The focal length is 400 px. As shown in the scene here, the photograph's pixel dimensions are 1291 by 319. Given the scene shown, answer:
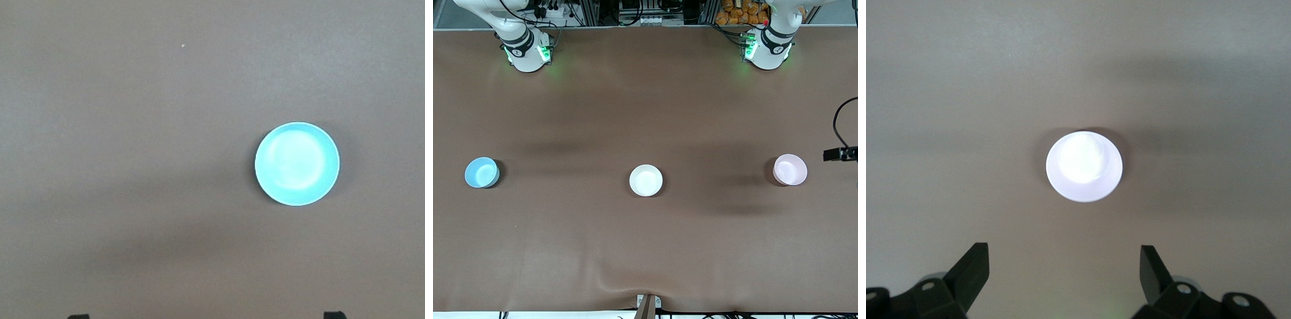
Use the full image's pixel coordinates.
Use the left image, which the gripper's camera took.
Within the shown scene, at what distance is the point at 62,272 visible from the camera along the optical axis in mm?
657

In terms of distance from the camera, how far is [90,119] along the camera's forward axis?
2.045 ft

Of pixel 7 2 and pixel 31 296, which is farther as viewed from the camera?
pixel 31 296

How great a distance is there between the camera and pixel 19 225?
25.84 inches

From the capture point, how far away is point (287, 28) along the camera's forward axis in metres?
0.573

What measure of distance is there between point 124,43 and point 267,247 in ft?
1.246

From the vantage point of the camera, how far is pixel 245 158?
1.975 ft

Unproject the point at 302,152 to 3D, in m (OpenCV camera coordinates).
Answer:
(0.134, -0.010, 0.583)

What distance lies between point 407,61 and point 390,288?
0.348 metres

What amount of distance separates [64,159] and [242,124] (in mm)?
287

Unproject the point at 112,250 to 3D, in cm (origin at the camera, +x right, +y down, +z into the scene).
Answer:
(-16.1, 14.8, 64.2)

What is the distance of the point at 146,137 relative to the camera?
61.6 cm

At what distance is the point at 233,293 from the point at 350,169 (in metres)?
0.268

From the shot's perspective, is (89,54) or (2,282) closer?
(89,54)

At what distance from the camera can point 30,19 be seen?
24.26 inches

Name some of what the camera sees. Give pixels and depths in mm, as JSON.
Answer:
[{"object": "blue bowl", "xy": [297, 162], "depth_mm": 586}]

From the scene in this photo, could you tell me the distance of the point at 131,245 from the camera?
63.8 cm
